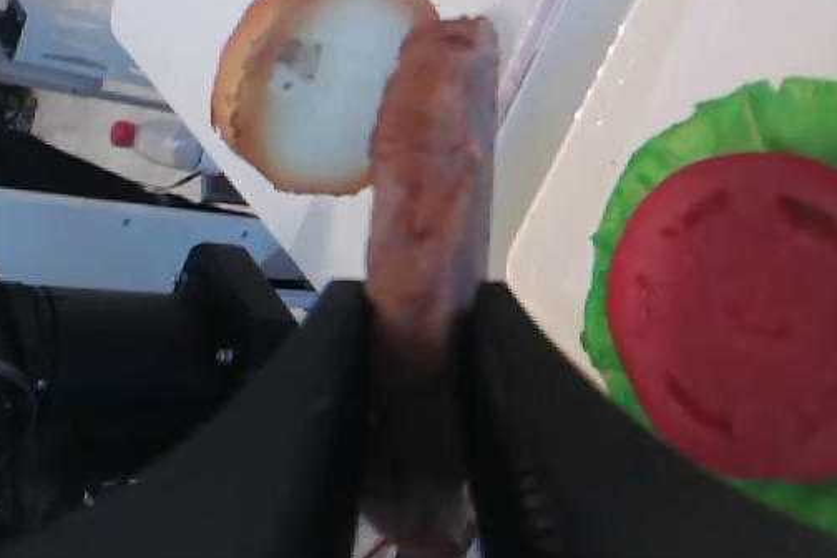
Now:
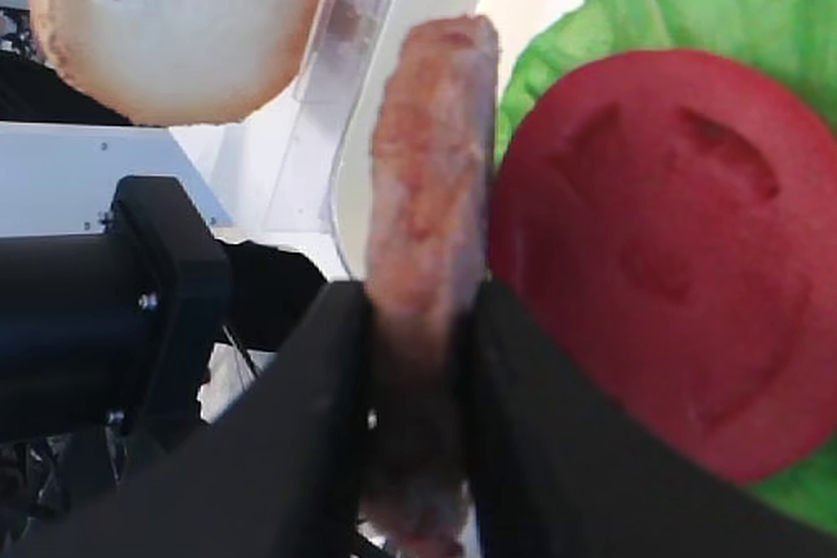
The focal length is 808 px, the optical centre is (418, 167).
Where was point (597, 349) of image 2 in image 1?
[706, 380]
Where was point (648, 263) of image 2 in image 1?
[752, 312]
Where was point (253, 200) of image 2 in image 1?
[336, 270]
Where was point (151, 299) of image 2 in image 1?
[228, 354]
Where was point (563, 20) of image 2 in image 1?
[673, 128]
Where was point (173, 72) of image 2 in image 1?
[316, 150]
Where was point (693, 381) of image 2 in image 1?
[790, 401]
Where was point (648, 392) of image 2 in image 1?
[752, 412]
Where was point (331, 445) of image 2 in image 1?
on the gripper
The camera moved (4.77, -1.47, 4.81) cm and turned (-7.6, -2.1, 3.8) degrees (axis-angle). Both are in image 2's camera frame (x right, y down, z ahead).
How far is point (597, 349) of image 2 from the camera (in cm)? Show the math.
In image 1: (706, 380)
Lens distortion: small
Without the rotation = (706, 380) rotated by (7.6, 2.1, -3.8) degrees = (742, 251)
Parallax in x = 742 - 597 = 145 px
Pixels from centre = 742 - 418 = 324 px
Depth = (focal length * move right - pixels from centre * move ahead) / parallax = (808 * 4.77 - 324 * 4.81) / 145 = (3854.16 - 1558.44) / 145 = 2295.72 / 145 = 15.8 cm
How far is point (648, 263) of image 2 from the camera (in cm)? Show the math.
In image 1: (752, 312)
Lens distortion: small
Without the rotation = (752, 312) rotated by (7.6, 2.1, -3.8) degrees = (788, 181)
Parallax in x = 788 - 648 = 140 px
Pixels from centre = 788 - 418 = 370 px
Depth = (focal length * move right - pixels from centre * move ahead) / parallax = (808 * 4.77 - 370 * 4.81) / 140 = (3854.16 - 1779.7) / 140 = 2074.46 / 140 = 14.8 cm
